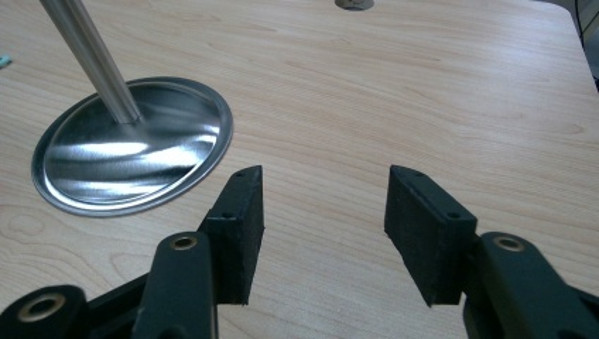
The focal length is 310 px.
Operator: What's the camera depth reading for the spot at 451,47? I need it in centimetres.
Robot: 31.8
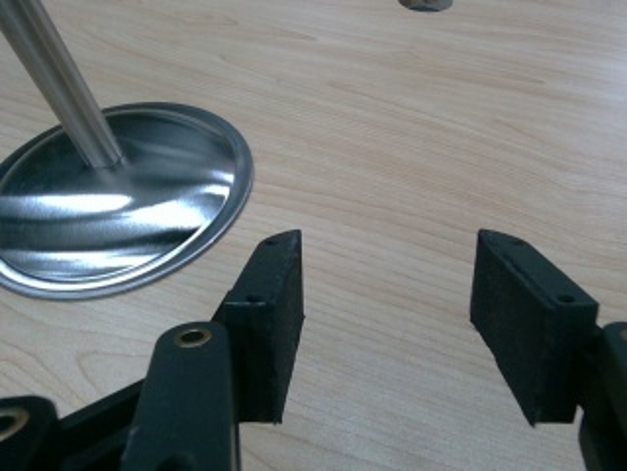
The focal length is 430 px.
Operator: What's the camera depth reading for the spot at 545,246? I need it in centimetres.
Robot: 20.2
